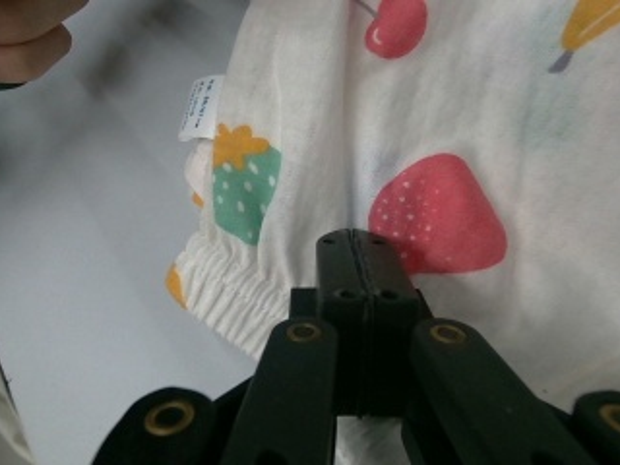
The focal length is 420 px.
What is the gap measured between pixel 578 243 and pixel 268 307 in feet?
0.229

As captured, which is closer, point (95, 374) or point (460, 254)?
point (460, 254)

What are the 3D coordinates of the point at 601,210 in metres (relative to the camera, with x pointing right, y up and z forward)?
(0.060, 0.005, 0.086)

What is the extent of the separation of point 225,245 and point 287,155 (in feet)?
0.102

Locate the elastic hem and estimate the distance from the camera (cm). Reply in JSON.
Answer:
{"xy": [229, 291], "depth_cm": 10.9}

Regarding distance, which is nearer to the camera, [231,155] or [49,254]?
[231,155]

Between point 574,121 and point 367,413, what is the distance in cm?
7.5

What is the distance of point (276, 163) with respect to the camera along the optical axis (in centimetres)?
9.1

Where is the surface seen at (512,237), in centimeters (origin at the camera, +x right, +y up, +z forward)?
(4.5, -0.1, 9.4)

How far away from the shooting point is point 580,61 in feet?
0.293

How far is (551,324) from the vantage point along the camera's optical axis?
7.6 centimetres

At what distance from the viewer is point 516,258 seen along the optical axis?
0.093m

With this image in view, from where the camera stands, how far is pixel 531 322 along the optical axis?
77mm

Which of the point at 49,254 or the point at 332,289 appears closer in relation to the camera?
the point at 332,289

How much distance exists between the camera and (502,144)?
0.317ft

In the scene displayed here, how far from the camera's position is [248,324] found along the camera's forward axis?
10.5cm

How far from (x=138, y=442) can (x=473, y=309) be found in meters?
0.062

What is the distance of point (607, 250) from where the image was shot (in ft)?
0.280
